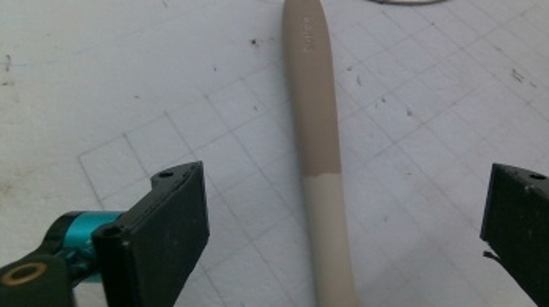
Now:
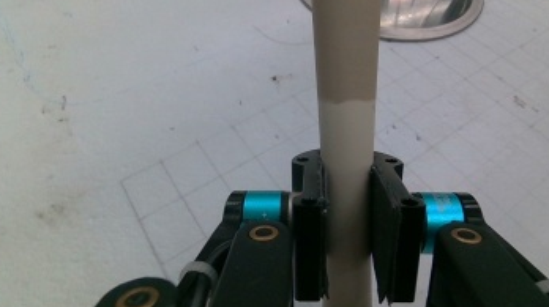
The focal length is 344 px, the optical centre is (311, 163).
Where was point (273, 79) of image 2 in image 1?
[252, 43]
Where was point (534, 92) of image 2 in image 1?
[532, 65]
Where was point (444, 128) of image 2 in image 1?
[437, 102]
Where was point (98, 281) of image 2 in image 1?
hidden
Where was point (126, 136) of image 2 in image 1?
[84, 104]
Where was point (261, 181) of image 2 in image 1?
[237, 159]
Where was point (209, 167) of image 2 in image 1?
[178, 142]
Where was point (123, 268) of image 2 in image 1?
hidden
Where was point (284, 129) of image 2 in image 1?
[264, 100]
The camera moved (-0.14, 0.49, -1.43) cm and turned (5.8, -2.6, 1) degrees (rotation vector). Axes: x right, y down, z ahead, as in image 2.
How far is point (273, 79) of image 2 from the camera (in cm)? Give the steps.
Same point in image 1: (252, 43)
Lens distortion: small
With the camera's turn undone = (252, 43) rotated by (-5.8, 2.6, -1) degrees = (268, 82)
Disparity in x = 268 − 273 = -5 px, too small to triangulate
Depth by eye ≈ 20.3 cm
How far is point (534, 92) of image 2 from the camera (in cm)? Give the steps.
Same point in image 1: (532, 65)
Lens distortion: small
With the camera's turn undone = (532, 65) rotated by (-5.8, 2.6, -1) degrees = (548, 95)
Disparity in x = 548 − 534 = 14 px
Pixels from centre = 548 − 311 = 237 px
Depth = (focal length × move right − pixels from centre × move ahead) / disparity = (344 × (-0.14) − 237 × (-1.43)) / 14 = (-48.16 − (-338.91)) / 14 = 290.75 / 14 = 20.8 cm
